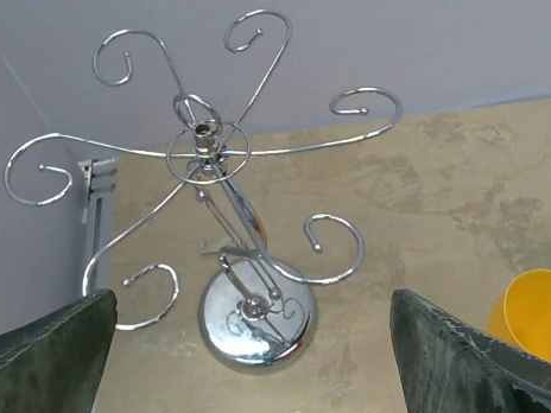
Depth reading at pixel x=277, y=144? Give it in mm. Approximately 722 millimeters.
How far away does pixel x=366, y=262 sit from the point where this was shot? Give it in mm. Maybe 605 millimeters.
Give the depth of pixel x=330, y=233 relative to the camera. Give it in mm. 631 millimeters or so.
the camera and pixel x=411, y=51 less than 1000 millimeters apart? yes
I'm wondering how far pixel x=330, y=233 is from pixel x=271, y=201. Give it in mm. Roughly 99 millimeters in a straight line.
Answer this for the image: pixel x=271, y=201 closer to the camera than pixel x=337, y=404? no
